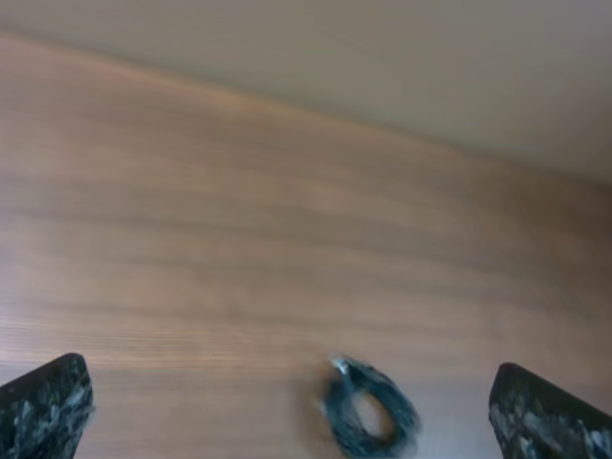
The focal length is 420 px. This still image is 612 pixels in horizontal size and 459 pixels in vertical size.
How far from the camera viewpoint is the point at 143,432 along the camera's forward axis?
32.7 cm

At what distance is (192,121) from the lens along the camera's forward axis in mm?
516

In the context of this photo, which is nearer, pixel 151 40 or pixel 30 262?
pixel 30 262

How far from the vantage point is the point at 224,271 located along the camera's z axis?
1.402 ft

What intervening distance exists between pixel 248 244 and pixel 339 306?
119 millimetres

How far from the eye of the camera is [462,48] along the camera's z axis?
1.849 feet

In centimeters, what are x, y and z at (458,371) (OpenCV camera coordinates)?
(17.1, 16.0, 47.5)

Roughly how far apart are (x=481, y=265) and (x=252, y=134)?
0.358 m

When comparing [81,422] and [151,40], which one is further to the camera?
[151,40]

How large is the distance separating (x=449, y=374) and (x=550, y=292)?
0.249 m

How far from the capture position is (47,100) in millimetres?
451

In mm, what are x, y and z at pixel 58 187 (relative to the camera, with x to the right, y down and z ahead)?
(-243, -41, 405)

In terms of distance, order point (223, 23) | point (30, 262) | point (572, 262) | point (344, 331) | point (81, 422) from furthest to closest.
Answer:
point (572, 262), point (223, 23), point (344, 331), point (30, 262), point (81, 422)

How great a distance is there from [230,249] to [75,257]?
5.73 inches

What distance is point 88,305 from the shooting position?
35.9cm

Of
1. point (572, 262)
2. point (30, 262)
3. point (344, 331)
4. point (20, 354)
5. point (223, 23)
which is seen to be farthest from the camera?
point (572, 262)

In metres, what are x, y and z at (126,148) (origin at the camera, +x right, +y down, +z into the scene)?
(-0.198, -0.089, 0.458)

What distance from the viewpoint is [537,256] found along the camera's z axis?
641 millimetres

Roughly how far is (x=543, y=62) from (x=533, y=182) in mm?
223

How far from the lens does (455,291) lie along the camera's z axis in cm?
53.8

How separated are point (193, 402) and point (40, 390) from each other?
11.96 inches

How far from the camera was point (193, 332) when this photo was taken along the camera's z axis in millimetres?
383

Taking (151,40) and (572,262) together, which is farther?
(572,262)
